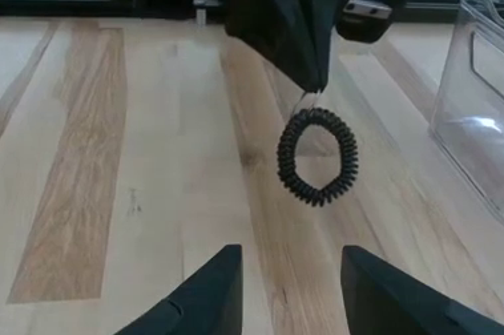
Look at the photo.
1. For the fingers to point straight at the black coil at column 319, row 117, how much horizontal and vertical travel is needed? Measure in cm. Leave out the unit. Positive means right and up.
[2.5, 0.8]
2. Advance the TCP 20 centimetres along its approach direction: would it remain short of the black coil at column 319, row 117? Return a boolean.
false
